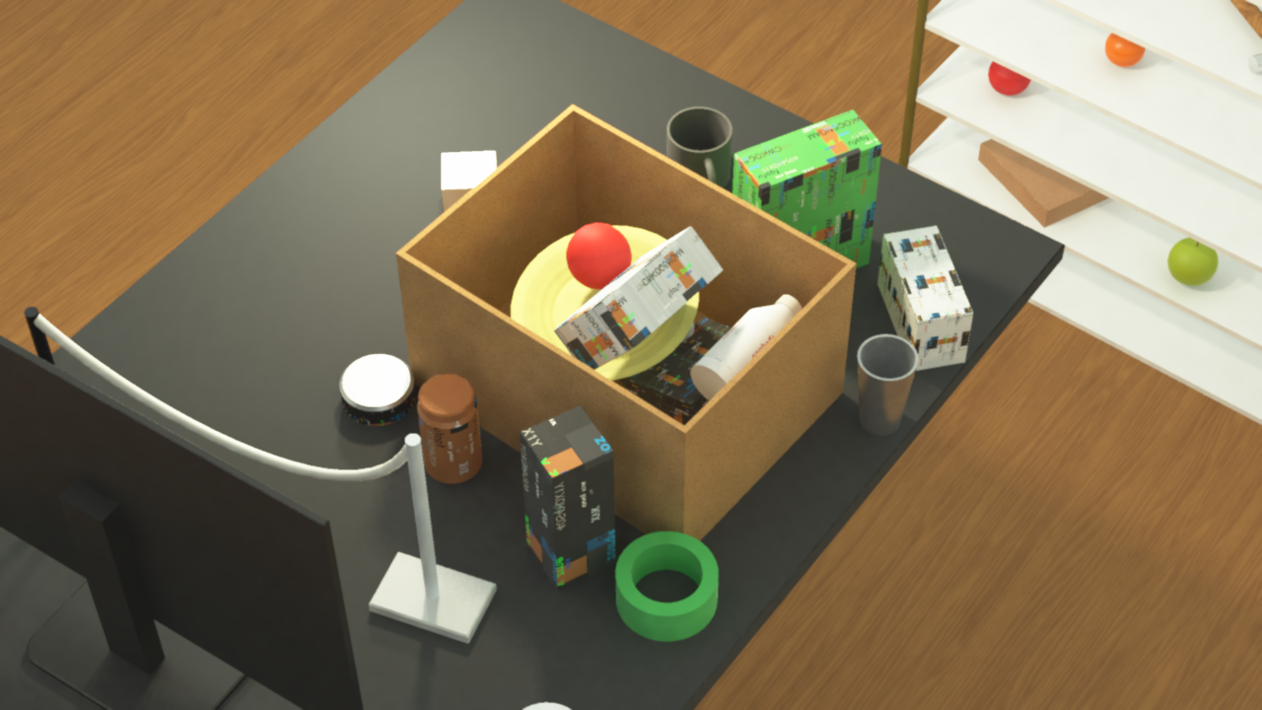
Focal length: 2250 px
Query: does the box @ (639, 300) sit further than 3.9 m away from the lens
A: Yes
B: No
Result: B
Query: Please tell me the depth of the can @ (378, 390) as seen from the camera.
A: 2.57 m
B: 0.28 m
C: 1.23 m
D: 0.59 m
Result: A
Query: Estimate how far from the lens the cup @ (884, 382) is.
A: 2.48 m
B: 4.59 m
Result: A
